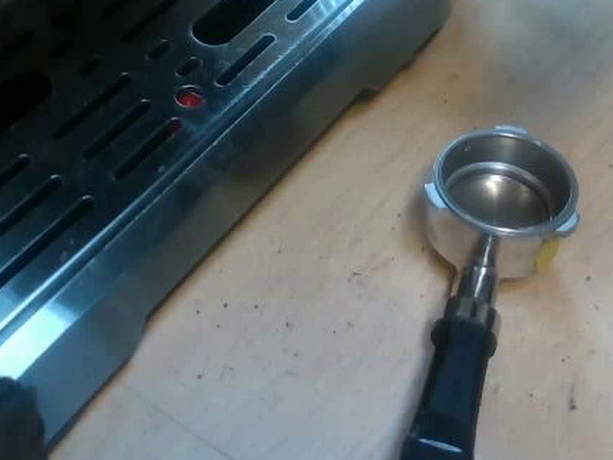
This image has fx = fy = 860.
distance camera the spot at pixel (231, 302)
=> 35.6 centimeters.
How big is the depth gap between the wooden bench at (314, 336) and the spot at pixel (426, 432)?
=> 4.6 centimeters.
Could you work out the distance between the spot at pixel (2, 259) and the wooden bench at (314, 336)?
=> 12.4 centimeters.
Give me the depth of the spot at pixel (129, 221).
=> 30.9 centimeters.
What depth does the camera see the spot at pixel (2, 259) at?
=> 29.6 centimeters.
